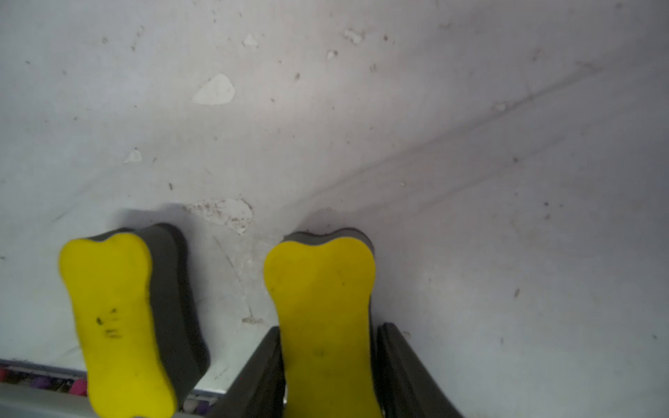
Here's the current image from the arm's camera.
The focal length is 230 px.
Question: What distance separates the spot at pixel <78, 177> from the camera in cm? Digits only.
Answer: 10.6

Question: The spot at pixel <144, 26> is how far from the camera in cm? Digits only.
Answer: 9.5

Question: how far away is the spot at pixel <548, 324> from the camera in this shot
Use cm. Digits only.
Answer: 8.8

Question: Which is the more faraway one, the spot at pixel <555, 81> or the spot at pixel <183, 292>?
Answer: spot at pixel <183, 292>

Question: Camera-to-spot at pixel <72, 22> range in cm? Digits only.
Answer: 9.9

